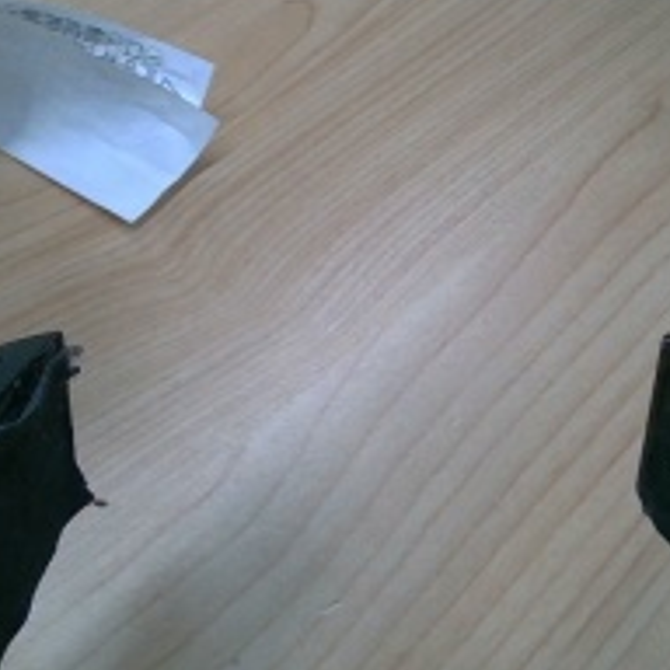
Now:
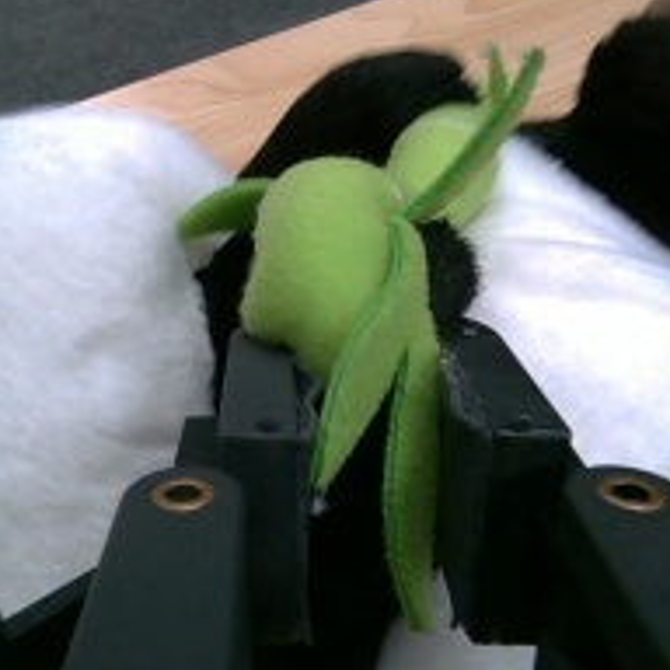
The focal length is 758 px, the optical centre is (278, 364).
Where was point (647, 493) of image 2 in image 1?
on the gripper
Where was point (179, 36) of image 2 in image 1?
out of view
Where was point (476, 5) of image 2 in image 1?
out of view
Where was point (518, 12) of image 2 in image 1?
out of view
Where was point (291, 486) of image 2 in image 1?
on the gripper
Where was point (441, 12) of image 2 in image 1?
out of view
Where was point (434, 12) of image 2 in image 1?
out of view
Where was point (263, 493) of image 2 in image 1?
on the gripper
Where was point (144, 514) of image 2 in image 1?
on the gripper
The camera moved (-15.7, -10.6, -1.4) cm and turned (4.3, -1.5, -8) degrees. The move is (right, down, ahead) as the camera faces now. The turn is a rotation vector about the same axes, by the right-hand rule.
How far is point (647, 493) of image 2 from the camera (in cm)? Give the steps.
Match in image 1: it moves with the camera, so can't triangulate
Depth by eye ≈ 7.2 cm
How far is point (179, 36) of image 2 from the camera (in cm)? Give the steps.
Match in image 1: out of view, so can't triangulate
Depth by eye ≈ 132.8 cm
